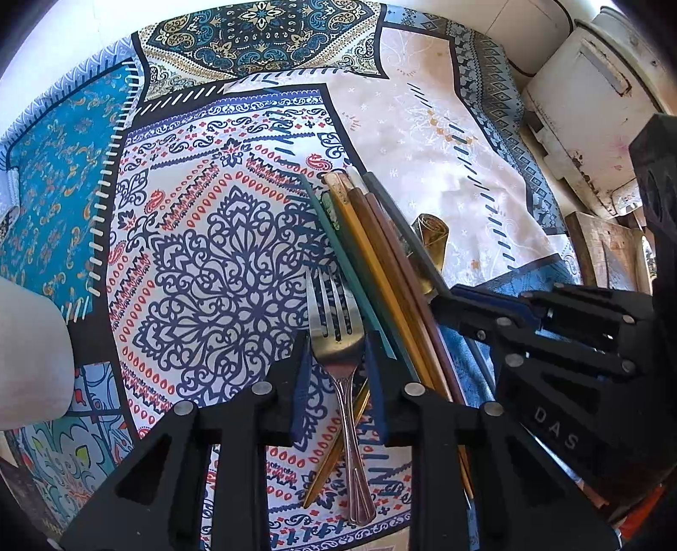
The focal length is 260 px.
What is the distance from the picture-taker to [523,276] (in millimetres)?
171

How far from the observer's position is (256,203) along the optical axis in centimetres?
14.1

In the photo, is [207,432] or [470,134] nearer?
[207,432]

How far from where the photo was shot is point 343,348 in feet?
0.38

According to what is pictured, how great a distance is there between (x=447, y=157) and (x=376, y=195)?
9.1 cm

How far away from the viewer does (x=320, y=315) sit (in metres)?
0.13

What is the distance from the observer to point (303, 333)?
0.11 m

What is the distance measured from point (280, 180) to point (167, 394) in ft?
0.45

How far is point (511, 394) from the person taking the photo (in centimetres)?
6.8

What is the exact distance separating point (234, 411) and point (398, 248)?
0.10 metres

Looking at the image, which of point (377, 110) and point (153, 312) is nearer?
point (153, 312)

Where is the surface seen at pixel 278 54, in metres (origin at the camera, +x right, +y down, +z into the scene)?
(-0.059, -0.215, 0.183)

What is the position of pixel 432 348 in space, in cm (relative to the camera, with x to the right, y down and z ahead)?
(4.7, 3.7, 12.2)

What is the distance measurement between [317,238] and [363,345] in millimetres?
62

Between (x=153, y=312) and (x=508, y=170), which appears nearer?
(x=153, y=312)

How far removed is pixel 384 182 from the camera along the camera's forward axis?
15.9 cm

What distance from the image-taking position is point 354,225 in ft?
0.44
